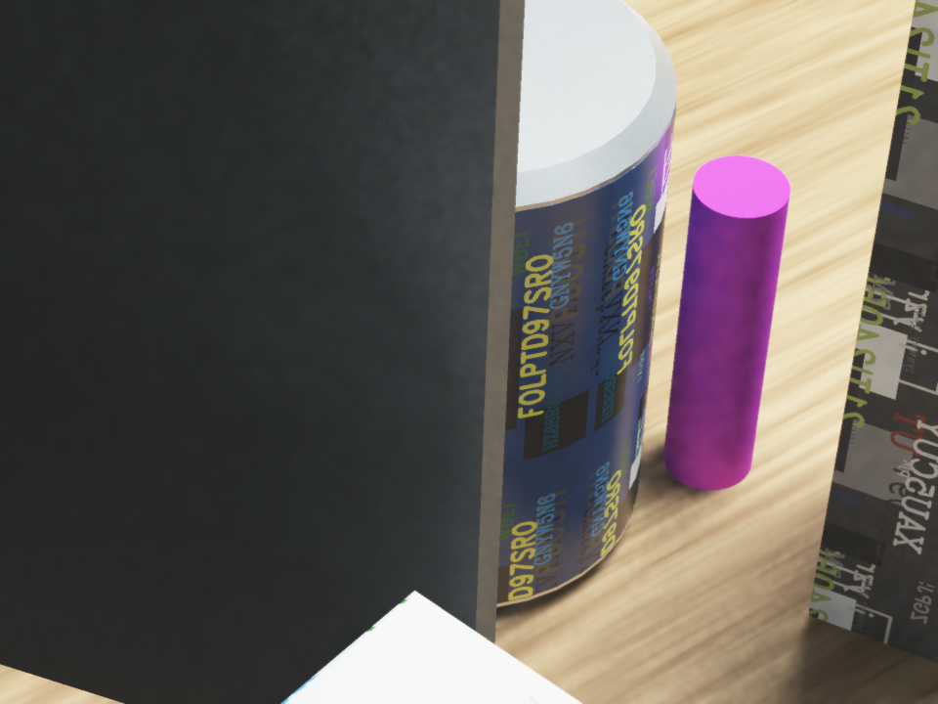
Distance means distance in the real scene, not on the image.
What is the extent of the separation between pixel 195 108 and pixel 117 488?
0.216ft

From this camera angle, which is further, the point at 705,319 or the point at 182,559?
the point at 705,319

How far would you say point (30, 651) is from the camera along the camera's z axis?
35.1cm

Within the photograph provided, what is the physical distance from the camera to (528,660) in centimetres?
49.4

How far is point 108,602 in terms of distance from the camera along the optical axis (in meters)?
0.34

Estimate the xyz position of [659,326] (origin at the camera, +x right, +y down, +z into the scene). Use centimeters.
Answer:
(4.2, -0.6, 56.5)

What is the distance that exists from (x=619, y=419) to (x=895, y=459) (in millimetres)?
53

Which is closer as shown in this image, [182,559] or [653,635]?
[182,559]

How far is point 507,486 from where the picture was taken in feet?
1.56

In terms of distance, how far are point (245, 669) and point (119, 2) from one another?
10.4 cm

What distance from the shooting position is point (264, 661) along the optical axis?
33.3 centimetres

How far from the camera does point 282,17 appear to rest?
0.26m

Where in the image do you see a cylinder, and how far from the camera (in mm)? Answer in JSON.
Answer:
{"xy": [725, 320], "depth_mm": 496}

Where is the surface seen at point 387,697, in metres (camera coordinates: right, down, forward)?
(-0.009, 0.037, 0.271)

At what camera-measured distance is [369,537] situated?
309 mm

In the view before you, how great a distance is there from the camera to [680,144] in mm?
613

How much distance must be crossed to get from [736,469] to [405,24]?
11.19 inches

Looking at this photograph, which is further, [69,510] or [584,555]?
[584,555]
